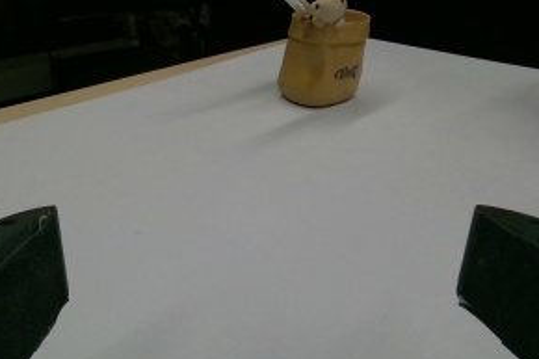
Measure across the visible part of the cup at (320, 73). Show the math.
Physical size ≈ 7.3 cm
Opposite edges: (314, 107), (329, 25)
Apparent size = √((329 - 314)² + (107 - 25)²) = 83 px
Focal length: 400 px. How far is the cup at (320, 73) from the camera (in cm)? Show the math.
Distance = focal length · physical size / apparent size = 400 · 7.3 / 83 = 35.2 cm
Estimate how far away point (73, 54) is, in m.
1.325
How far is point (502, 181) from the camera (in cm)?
28.7
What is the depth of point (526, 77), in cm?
49.7
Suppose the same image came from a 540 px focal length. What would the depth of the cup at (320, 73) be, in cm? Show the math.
Distance = focal length · physical size / apparent size = 540 · 7.3 / 83 = 47.5 cm
